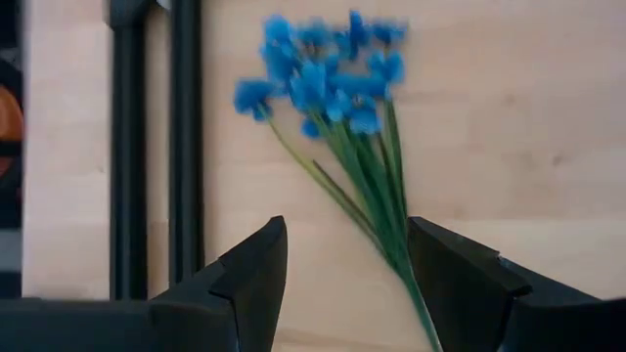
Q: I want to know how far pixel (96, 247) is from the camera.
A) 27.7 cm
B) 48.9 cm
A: A) 27.7 cm
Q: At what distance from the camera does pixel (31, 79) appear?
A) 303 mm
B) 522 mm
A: A) 303 mm
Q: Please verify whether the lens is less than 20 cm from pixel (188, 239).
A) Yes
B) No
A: B) No
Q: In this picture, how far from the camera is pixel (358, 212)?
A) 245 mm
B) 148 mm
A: A) 245 mm
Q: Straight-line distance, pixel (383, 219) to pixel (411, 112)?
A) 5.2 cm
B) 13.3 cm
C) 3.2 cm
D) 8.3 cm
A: D) 8.3 cm
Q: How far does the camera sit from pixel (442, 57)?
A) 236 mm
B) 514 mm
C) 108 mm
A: A) 236 mm
